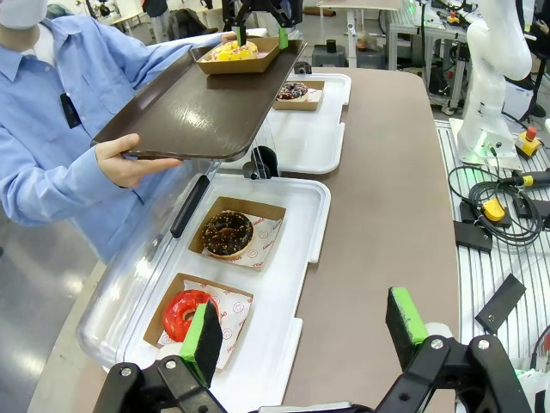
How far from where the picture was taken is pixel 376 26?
349.2 centimetres

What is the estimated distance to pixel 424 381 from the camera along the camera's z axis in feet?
0.23

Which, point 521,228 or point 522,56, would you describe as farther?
point 521,228

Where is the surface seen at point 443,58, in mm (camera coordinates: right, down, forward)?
(1514, -1363, 2264)

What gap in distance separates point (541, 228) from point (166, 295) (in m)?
0.88

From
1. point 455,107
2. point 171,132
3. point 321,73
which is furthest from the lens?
point 455,107

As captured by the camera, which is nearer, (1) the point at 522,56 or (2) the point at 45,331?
(1) the point at 522,56

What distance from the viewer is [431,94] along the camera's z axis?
2.31 m

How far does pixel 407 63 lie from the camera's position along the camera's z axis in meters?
2.62

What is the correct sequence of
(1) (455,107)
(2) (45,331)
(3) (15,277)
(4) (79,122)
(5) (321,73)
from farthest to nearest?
(1) (455,107), (3) (15,277), (2) (45,331), (5) (321,73), (4) (79,122)

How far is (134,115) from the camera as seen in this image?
51.8 centimetres

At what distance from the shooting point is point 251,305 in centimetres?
47.7

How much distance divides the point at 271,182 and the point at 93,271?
157.0 cm

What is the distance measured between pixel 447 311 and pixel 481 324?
200 millimetres

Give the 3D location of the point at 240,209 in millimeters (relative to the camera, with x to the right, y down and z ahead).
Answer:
(-65, -3, 592)

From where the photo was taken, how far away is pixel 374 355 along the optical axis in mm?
401

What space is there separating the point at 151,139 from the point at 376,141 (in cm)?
50.2

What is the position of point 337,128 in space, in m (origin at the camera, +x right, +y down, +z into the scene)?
(0.150, -0.196, 0.716)

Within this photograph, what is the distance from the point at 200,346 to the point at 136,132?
1.575 feet

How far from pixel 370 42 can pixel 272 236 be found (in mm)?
2465

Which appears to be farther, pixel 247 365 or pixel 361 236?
pixel 361 236

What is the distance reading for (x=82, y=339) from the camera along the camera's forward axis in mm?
306

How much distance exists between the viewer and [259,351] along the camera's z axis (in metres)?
0.42
